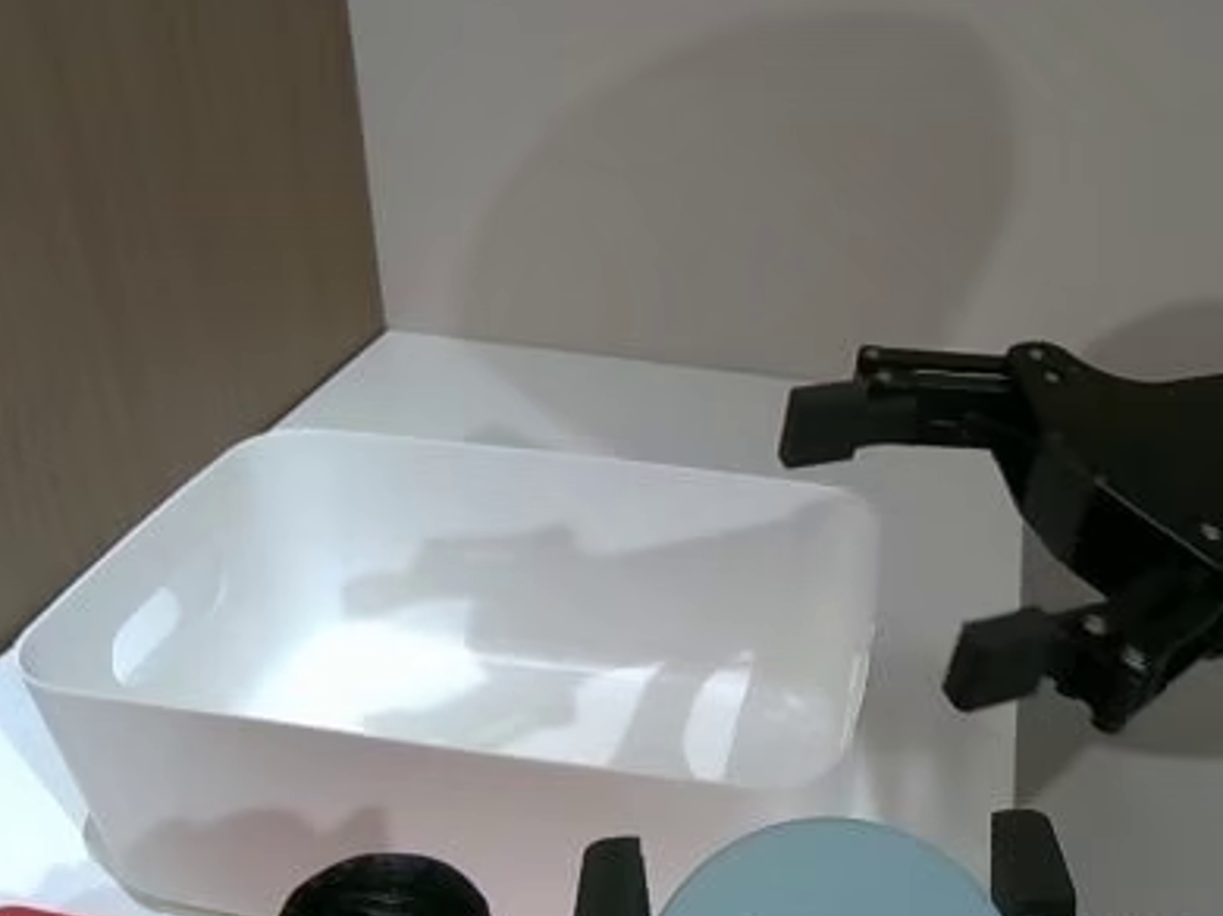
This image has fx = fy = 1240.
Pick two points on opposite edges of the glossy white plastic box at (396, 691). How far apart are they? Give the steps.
Actual span ≈ 33.0 cm
Edge pixels: (19, 647), (848, 745)
Span in pixels = √((848 − 19)² + (745 − 647)²) = 835 px
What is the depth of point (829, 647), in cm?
57.5
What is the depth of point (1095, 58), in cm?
76.2
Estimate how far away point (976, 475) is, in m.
0.79
